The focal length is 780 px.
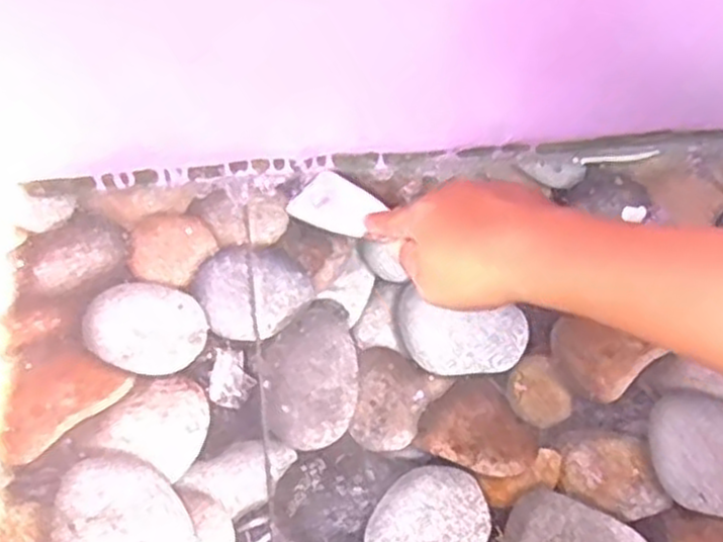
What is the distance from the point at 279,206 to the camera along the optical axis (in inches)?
23.56

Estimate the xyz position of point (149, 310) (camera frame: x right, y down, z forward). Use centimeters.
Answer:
(-15.2, 2.9, 56.1)

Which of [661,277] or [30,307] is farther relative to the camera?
[30,307]

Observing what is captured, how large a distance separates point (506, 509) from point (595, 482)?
0.064 meters

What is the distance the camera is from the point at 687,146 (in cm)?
64.0

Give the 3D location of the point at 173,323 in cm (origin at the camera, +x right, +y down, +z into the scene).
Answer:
(-13.5, 3.7, 55.9)

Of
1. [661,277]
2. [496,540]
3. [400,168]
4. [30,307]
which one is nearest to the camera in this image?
[661,277]

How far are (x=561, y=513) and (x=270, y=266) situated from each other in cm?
26.4

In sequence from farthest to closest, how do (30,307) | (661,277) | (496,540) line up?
(30,307), (496,540), (661,277)

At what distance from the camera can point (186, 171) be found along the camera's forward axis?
1.977 ft

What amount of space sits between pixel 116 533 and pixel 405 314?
0.796ft

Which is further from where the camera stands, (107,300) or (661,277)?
(107,300)

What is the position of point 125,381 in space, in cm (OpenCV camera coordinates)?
(-16.3, 7.6, 53.9)

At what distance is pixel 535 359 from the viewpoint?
0.558 metres

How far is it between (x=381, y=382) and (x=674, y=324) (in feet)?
0.793

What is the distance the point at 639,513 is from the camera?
521 millimetres

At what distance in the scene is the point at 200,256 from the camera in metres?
0.582

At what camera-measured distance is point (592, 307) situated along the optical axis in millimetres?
374

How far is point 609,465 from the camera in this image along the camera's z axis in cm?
53.2

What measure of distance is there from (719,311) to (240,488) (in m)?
0.320

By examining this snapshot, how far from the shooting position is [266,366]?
547 millimetres

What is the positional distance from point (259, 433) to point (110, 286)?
0.508 ft

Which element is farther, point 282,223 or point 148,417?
point 282,223
